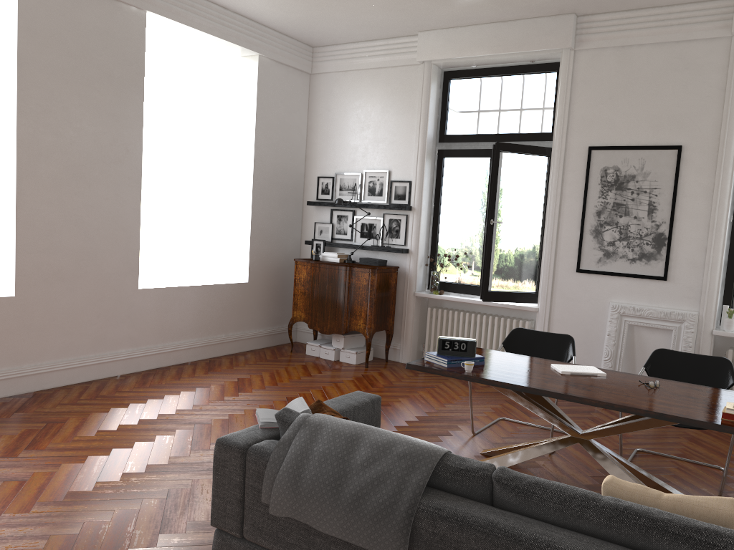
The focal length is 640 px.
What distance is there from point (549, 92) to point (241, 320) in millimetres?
4522

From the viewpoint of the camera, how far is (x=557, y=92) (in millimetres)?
7051

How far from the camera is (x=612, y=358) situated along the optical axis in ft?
21.3

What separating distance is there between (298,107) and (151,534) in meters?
6.28

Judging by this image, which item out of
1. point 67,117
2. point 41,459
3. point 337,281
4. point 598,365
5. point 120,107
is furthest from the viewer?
point 337,281

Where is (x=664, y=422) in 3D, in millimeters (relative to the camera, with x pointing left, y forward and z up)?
(-1806, 3853, -813)

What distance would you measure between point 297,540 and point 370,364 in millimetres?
5007

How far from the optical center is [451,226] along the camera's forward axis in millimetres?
7851

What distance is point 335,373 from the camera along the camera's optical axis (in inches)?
283

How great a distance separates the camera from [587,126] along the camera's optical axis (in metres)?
6.65

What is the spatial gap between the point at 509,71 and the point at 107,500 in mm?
6092

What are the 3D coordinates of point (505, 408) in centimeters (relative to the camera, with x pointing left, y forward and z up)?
(-135, 620, -117)

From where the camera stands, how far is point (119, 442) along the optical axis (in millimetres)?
4638

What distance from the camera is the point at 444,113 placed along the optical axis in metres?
7.80

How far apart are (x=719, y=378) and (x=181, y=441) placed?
4065 millimetres

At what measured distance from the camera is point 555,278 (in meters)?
6.91

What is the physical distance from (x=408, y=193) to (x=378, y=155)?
678mm

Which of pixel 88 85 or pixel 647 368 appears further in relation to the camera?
pixel 88 85

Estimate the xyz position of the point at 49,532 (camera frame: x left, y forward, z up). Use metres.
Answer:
(1.65, 3.30, -1.27)

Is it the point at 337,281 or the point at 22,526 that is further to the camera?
the point at 337,281

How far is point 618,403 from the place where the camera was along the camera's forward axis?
3.72 meters

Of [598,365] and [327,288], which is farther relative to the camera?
[327,288]

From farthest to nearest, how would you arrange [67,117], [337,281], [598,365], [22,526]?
[337,281] > [598,365] > [67,117] > [22,526]
